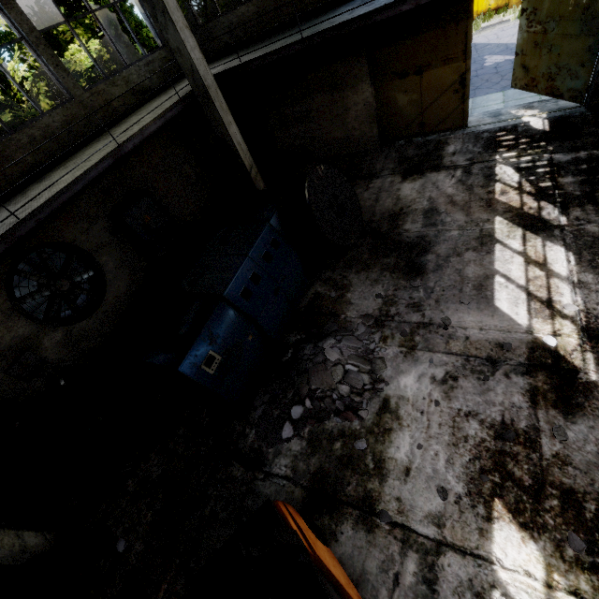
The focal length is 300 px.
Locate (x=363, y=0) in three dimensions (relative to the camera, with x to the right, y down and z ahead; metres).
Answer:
(1.59, -7.41, 7.42)

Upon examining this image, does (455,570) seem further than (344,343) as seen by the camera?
No

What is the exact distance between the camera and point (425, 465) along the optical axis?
14.2 feet

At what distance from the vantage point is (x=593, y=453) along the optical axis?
12.4ft

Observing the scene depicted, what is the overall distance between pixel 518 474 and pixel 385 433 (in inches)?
68.1

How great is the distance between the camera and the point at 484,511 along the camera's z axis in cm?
380

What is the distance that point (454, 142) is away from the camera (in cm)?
938

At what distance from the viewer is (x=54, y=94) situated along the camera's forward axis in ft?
36.3

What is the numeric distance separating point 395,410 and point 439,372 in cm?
101

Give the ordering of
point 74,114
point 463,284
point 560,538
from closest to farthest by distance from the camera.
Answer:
point 560,538 → point 463,284 → point 74,114

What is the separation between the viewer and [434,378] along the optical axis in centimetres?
505

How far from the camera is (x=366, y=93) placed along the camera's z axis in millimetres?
9633

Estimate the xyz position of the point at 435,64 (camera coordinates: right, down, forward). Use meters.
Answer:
(3.96, -6.85, 8.72)

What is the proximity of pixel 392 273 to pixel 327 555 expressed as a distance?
5217 mm

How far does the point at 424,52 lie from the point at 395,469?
1070 centimetres

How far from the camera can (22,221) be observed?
5.17 metres

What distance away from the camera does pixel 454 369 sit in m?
5.04

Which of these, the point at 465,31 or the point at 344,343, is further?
the point at 465,31

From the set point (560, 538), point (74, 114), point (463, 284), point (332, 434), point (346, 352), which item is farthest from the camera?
point (74, 114)

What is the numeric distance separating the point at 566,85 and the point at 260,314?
35.4 ft

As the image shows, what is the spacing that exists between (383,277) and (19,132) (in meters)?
9.06

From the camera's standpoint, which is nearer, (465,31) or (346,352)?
(346,352)

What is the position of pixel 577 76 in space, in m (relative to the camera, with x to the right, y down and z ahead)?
(7.55, -6.07, 8.15)
